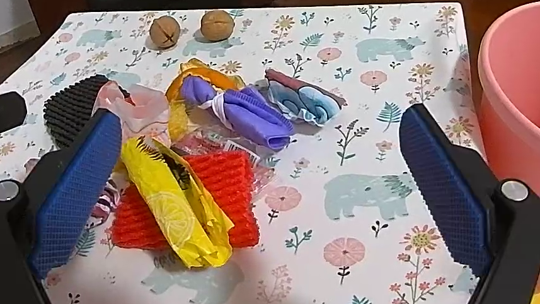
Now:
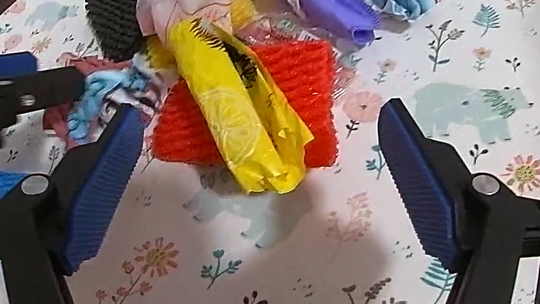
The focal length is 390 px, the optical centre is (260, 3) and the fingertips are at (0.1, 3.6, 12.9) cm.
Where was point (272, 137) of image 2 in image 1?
[204, 226]
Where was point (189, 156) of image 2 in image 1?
[143, 243]
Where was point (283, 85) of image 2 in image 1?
[211, 187]
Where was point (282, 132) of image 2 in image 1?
[210, 222]
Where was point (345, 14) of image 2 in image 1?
[262, 125]
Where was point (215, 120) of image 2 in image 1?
[160, 215]
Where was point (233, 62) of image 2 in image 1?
[171, 170]
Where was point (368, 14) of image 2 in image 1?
[283, 123]
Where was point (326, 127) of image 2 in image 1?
[246, 217]
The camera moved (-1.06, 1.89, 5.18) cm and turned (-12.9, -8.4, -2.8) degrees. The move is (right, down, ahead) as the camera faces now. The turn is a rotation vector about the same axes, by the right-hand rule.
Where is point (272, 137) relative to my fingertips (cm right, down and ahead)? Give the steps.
In image 1: (204, 226)
Lens distortion: too large to triangulate
Depth: about 14.2 cm
Right of the camera: about 0.5 cm
Down from the camera: about 5.1 cm
Offset = (right, down, depth) - fingertips = (0.5, 5.1, 14.2) - (0.1, 3.6, 12.9) = (0.4, 1.5, 1.3) cm
Would closing now pinch that exact spot? maybe
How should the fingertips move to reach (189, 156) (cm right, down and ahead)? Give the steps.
In image 1: (143, 243)
Lens distortion: too large to triangulate
Depth: about 17.8 cm
Right of the camera: about -3.5 cm
Down from the camera: about 7.5 cm
Offset = (right, down, depth) - fingertips = (-3.5, 7.5, 17.8) - (0.1, 3.6, 12.9) = (-3.6, 3.9, 4.9) cm
Would closing now pinch that exact spot? no
